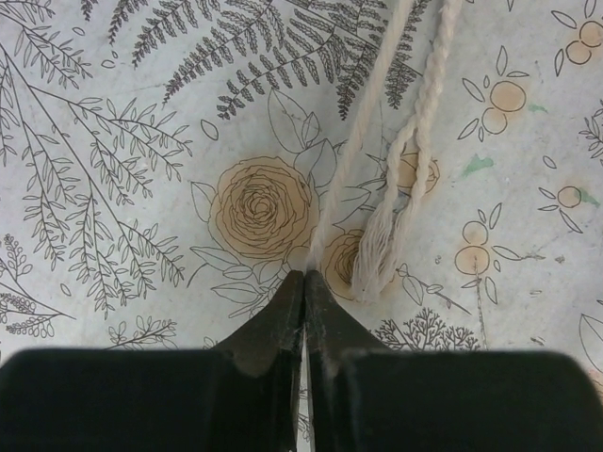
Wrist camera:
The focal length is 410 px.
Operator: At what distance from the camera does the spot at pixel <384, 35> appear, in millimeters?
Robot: Approximately 148 millimeters.
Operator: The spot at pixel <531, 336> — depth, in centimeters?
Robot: I'd estimate 14.9 centimeters.
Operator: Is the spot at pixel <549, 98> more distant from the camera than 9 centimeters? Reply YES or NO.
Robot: YES
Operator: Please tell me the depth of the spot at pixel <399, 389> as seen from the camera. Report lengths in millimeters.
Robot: Somewhere near 31 millimeters.
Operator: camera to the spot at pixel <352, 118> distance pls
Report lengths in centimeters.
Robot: 15.0 centimeters or so.
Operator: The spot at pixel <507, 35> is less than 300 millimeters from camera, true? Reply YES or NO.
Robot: YES
